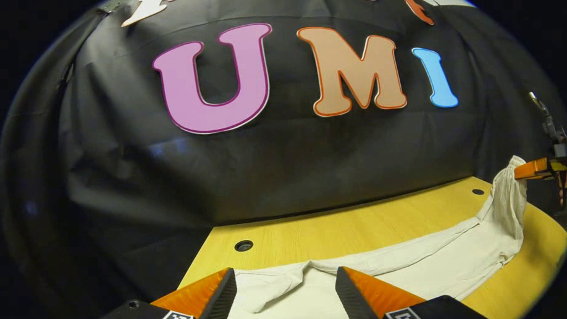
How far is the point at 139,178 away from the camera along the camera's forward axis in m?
0.452

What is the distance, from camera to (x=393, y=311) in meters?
0.053

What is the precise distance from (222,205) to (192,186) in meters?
0.107

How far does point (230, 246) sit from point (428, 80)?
0.873 meters

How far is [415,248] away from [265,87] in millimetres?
526

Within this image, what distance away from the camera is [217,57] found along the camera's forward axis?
0.403m

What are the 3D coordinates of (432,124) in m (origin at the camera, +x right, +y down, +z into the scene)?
(0.495, -0.157, 0.518)

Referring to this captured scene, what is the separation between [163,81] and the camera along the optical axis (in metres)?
0.396

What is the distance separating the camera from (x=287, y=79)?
0.448 meters

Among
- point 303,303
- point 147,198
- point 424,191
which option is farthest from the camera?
point 424,191

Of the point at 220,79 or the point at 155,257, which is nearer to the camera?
the point at 220,79

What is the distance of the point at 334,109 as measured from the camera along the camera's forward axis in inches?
19.29

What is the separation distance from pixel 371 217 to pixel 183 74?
662 millimetres

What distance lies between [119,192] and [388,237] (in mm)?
764

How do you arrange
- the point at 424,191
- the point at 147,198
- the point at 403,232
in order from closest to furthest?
the point at 403,232 → the point at 147,198 → the point at 424,191

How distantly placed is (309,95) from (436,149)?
0.488 m

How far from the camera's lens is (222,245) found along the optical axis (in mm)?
480

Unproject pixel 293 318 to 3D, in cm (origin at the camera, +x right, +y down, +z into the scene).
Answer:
(1.5, 27.3, 20.9)

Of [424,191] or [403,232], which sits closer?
[403,232]

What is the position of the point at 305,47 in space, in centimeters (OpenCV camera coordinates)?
(5.3, -32.9, 42.9)

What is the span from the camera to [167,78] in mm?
395

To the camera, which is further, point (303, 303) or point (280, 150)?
point (280, 150)

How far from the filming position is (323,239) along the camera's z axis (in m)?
0.443
